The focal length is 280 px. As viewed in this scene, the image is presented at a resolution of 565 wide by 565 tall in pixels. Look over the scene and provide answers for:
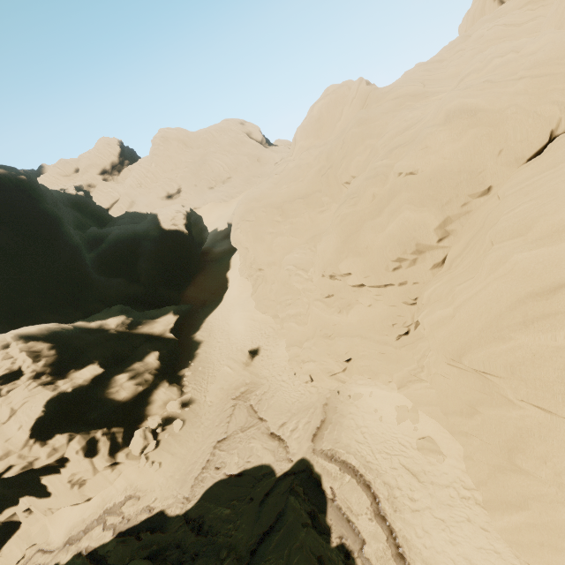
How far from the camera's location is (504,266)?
307 inches

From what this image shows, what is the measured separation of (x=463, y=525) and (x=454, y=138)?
14.6 m

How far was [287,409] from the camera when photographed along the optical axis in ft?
59.8

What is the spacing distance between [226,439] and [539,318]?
1782cm

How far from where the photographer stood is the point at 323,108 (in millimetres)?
24484

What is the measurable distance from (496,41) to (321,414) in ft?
85.3

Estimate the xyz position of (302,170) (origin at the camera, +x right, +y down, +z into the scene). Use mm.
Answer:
(1768, -9938, 25141)

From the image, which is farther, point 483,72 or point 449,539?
point 483,72

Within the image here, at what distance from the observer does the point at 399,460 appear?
42.7ft

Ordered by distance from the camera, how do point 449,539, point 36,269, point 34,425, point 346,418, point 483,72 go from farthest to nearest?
point 36,269 > point 34,425 > point 346,418 > point 483,72 > point 449,539

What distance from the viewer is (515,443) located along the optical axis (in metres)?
8.57

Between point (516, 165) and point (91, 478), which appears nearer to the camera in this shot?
point (516, 165)

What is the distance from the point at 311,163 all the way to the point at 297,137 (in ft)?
16.4

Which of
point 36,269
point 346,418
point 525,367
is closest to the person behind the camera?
point 525,367

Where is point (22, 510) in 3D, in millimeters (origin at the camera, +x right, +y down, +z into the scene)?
(-17126, 15033, 18609)

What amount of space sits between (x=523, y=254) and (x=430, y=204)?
5.00m

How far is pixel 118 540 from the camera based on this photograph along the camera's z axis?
614 inches

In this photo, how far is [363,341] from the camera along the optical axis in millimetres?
17062

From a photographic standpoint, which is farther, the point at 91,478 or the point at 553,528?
the point at 91,478

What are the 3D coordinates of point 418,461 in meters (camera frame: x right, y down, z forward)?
(6.07, 8.00, 12.65)

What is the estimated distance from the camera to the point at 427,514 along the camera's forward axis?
436 inches

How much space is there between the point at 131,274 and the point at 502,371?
4506 centimetres

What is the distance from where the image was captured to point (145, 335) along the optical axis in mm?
29266
